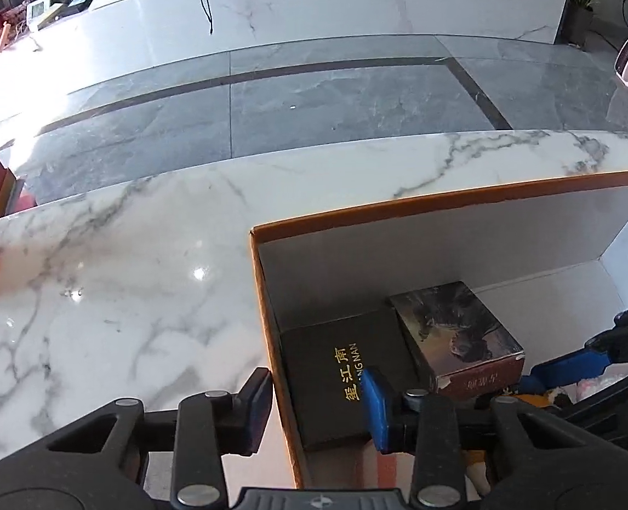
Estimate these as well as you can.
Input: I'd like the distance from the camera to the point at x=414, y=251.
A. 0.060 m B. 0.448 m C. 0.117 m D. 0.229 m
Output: D
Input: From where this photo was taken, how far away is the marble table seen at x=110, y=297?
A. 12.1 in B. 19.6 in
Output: A
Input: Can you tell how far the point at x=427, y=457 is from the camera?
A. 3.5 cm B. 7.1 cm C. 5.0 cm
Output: B
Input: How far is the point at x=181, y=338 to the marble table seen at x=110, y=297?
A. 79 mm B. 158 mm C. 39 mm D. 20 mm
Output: A
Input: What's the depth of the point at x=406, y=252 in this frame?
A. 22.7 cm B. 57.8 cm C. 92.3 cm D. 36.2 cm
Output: A
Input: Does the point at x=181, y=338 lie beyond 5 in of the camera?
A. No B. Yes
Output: B
